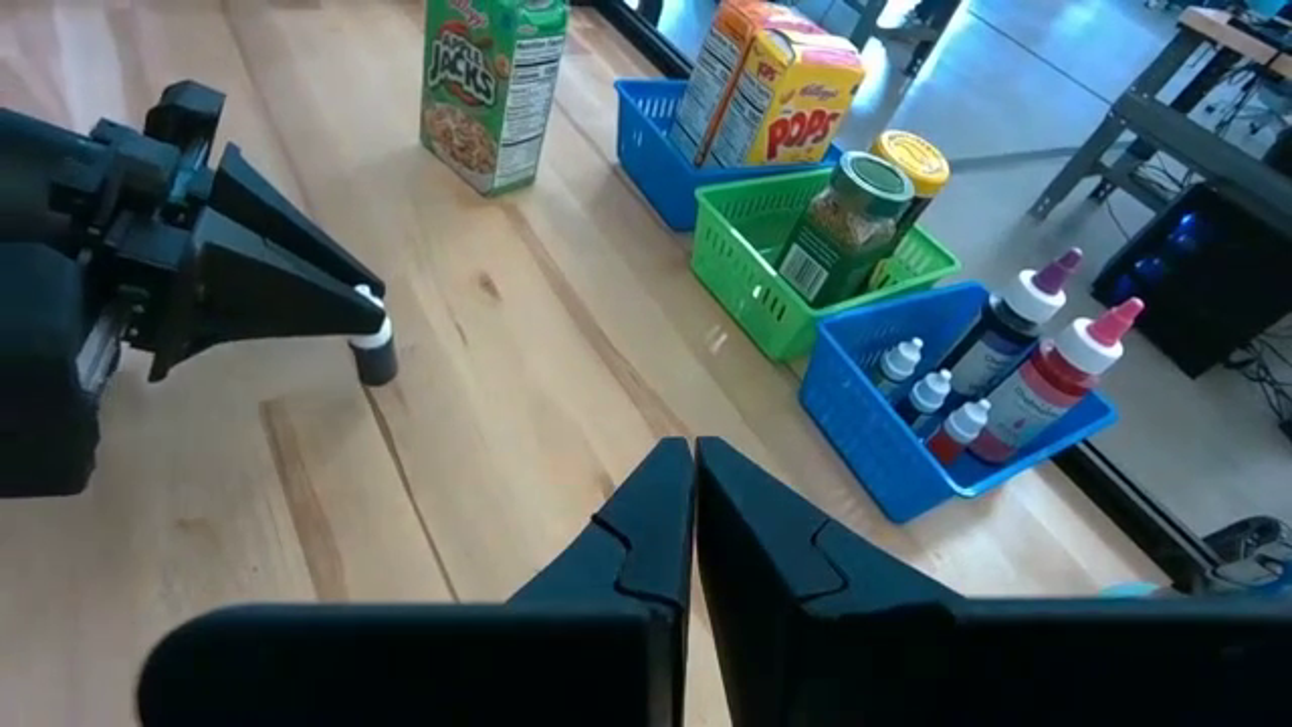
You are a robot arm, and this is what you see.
Q1. Suppose this photo were printed on window glass so it reads correctly from indoors. Seen from outdoors, is the green-lidded jar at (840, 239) to the left or right of the small bottle at (1042, 390)?
A1. right

Q2. Seen by the camera, which item is not farther right, the green-lidded jar or the small bottle at (1042, 390)?
A2. the green-lidded jar

Q3. Suppose a fan blew on the white cap at (965, 421) from the side that faces away from the centre of the picture. Which way would it get pushed, right or left?
A3. left

Q4. Which half of the photo would you search to find the white cap at (965, 421), right or left?
A4. right

